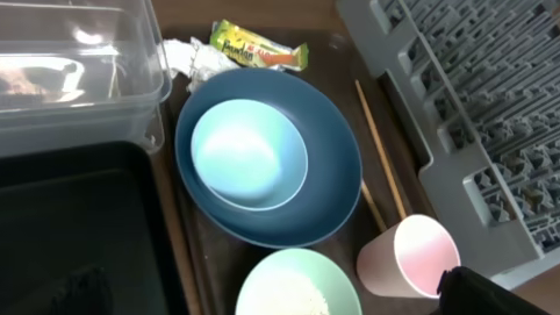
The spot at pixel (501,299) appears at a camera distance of 7.3 cm.
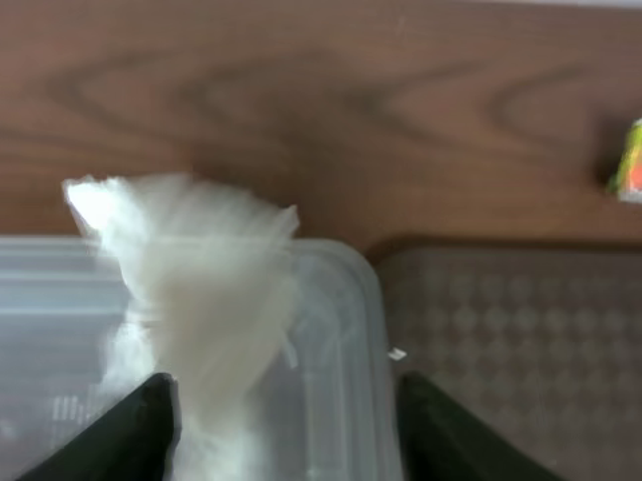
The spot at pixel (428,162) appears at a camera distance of 28.6 cm.
